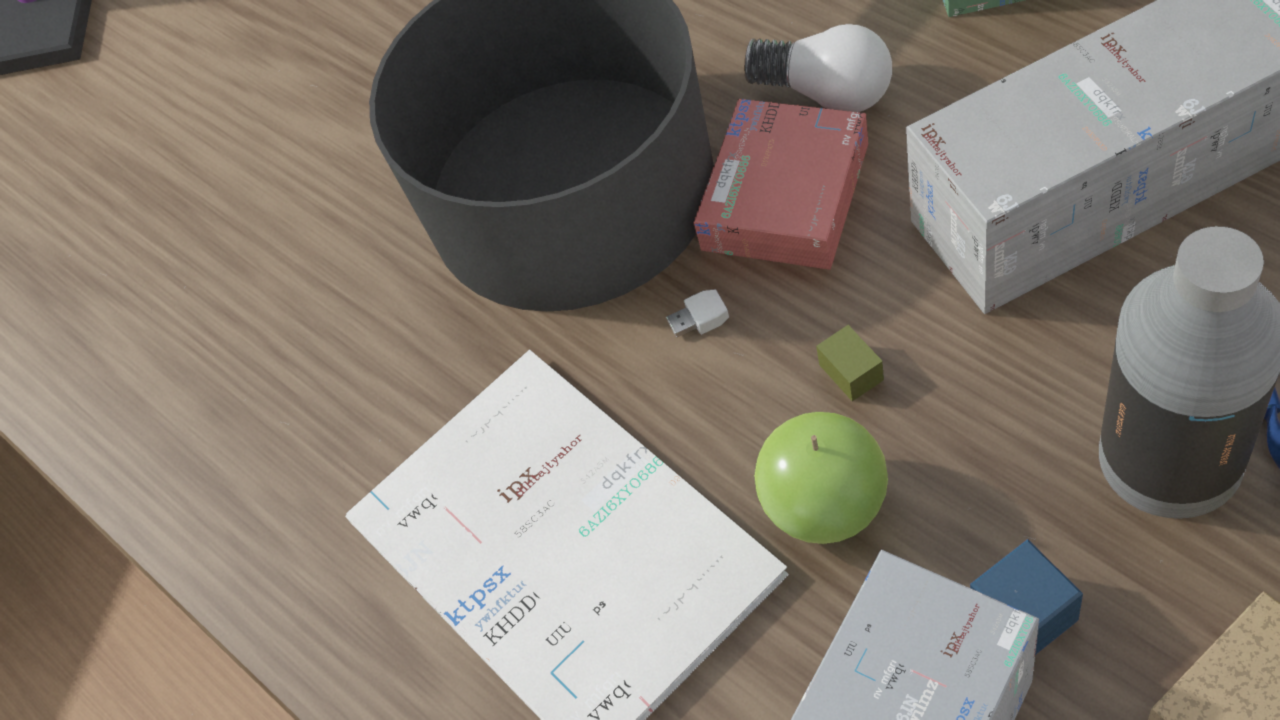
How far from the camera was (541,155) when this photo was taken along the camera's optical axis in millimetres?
835

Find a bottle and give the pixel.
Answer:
(1191,377)

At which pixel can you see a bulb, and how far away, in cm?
(825, 66), 78.0 cm

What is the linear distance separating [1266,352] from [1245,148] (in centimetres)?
19.7

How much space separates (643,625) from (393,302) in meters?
0.248

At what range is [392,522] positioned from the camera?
0.718 meters

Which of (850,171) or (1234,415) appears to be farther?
(850,171)

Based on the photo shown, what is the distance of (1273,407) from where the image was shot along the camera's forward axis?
661mm

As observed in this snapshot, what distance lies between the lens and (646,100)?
0.842 metres

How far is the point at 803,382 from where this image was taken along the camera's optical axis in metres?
0.727

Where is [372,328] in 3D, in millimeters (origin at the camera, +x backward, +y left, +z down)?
(-796, 147, -17)

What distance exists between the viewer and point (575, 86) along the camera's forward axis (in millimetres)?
858

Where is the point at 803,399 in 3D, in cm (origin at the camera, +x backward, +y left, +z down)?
(-72.2, -8.1, 2.0)

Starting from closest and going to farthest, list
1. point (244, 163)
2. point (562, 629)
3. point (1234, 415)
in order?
point (1234, 415)
point (562, 629)
point (244, 163)

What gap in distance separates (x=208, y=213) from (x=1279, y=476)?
0.601 metres

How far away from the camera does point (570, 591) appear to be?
680mm

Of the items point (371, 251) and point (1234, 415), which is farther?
point (371, 251)

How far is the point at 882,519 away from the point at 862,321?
111mm

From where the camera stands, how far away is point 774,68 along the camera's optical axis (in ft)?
2.635
